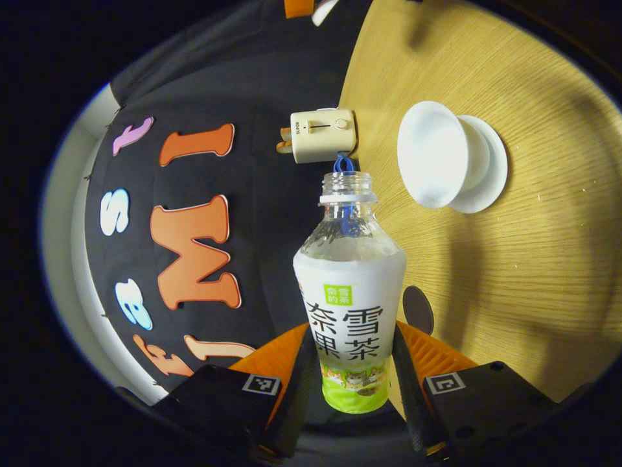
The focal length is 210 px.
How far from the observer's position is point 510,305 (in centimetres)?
9.8

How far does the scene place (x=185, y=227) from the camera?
0.551 m

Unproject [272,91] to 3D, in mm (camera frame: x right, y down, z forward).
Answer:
(-155, -520, 519)

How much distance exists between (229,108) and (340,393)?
781 mm

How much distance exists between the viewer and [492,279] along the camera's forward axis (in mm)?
123

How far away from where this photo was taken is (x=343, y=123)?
437 mm

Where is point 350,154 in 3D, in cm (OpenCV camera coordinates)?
(10.0, -24.8, 52.8)

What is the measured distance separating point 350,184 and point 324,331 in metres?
0.086

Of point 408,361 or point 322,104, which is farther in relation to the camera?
point 322,104

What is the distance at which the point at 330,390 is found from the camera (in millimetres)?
109

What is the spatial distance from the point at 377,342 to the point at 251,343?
58.4 centimetres

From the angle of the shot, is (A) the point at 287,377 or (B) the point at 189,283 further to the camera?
(B) the point at 189,283

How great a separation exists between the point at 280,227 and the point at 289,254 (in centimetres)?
8.8

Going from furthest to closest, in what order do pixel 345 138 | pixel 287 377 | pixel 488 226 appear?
pixel 345 138
pixel 488 226
pixel 287 377

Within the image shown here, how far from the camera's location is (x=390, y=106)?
0.268 m

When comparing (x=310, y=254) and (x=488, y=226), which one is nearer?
(x=310, y=254)

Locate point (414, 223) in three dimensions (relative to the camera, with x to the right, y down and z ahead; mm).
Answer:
(145, -17, 265)

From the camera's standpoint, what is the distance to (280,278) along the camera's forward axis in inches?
22.26

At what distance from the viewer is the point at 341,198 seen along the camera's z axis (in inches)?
3.75

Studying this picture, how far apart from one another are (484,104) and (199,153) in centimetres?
74.9

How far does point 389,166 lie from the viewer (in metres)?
0.322

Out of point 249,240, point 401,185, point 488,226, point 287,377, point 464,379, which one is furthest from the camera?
point 249,240

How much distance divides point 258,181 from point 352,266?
58.7 cm
